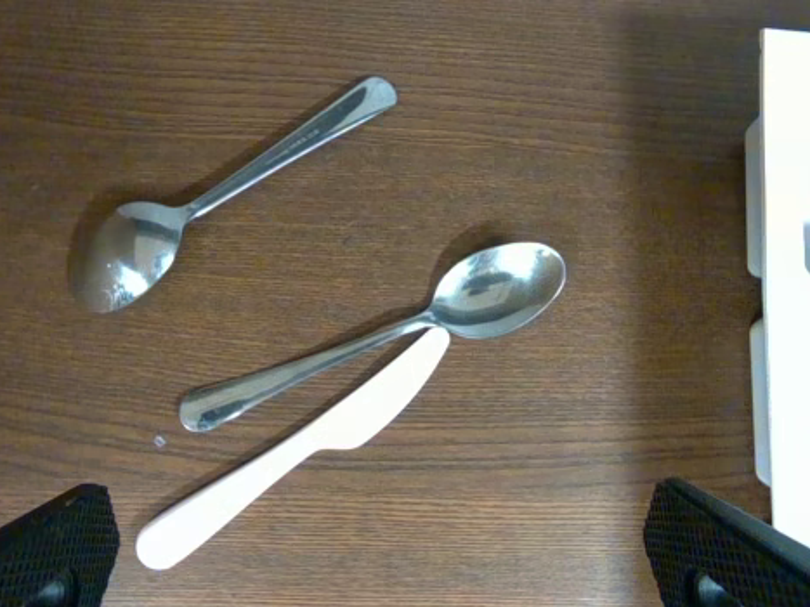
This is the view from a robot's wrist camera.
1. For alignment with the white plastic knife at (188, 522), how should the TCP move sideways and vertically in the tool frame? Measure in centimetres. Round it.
9 left, 13 down
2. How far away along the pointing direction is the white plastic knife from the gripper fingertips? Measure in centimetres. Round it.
12
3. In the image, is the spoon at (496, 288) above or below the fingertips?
Above
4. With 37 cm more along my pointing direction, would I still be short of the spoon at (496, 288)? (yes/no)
No
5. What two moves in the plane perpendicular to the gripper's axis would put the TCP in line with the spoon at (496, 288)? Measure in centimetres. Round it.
6 right, 4 down
